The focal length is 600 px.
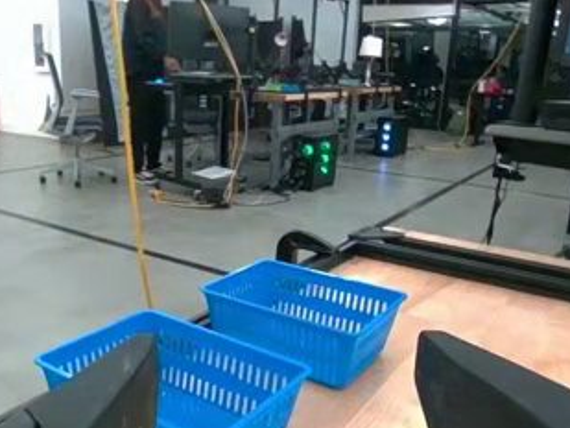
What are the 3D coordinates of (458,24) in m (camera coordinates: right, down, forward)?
(1.658, -1.821, 6.051)

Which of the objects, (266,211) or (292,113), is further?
(292,113)

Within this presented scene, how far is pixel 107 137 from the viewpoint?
555.0 centimetres

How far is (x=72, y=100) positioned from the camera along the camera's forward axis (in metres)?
5.71

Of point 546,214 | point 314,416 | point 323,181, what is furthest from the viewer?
point 323,181

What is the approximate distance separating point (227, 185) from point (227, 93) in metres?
0.74

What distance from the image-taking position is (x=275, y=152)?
5.19 meters

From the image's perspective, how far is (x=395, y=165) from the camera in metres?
6.25

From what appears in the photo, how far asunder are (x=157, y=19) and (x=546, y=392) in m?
4.72

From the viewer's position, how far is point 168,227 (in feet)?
13.02

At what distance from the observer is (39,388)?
6.334 feet

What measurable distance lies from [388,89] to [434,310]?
550.3 cm

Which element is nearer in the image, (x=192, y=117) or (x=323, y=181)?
(x=192, y=117)

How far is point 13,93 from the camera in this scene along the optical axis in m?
6.03

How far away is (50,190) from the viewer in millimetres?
4723

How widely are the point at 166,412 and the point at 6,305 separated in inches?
96.41

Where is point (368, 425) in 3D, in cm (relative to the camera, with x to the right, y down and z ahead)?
(5.9, 15.3, 43.0)

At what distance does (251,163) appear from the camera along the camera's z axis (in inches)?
212.49

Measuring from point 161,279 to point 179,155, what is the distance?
2.17 metres

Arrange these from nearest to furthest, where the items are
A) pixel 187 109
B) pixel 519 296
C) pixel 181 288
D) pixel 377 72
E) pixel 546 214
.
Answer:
pixel 519 296
pixel 181 288
pixel 546 214
pixel 187 109
pixel 377 72

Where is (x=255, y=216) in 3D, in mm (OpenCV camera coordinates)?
(-223, 23, 4352)

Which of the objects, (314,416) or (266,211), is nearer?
(314,416)

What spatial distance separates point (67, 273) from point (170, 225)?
1109 mm
